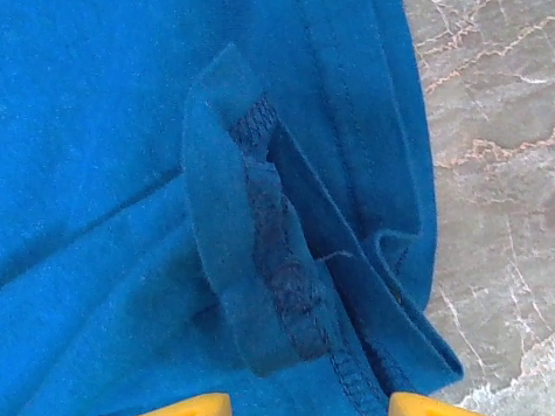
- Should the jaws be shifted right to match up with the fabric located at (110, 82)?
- no
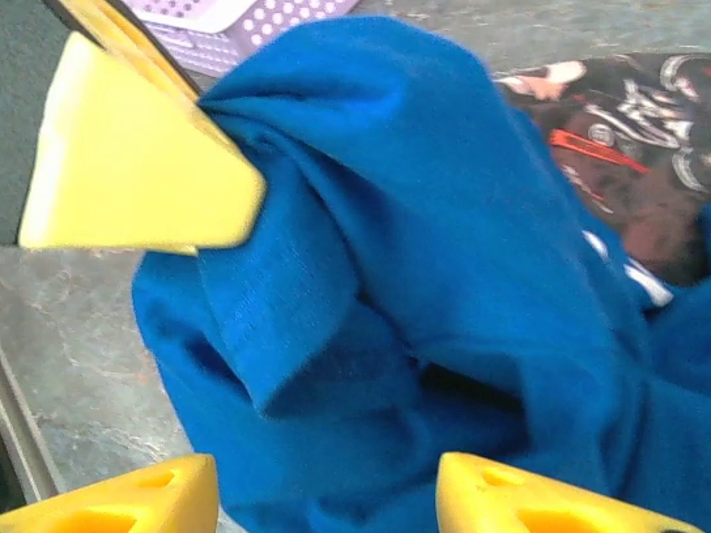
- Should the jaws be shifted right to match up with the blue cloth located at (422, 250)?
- yes
